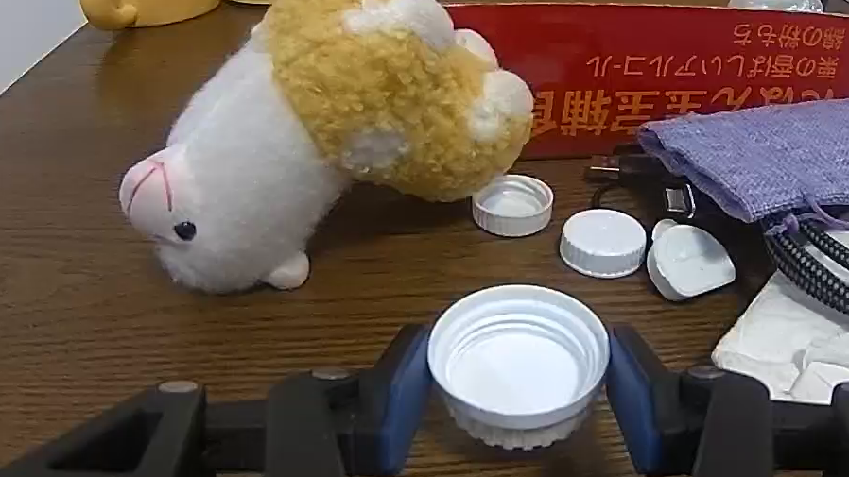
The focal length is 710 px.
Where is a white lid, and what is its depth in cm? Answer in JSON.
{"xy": [601, 244], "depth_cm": 23.6}
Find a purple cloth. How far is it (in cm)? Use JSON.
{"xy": [764, 162], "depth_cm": 22.9}
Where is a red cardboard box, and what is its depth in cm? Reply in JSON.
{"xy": [617, 25], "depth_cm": 27.6}
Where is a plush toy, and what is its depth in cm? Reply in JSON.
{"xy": [355, 81], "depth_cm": 18.6}
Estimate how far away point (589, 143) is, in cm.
30.3
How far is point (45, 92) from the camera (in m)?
0.36
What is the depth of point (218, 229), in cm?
19.3
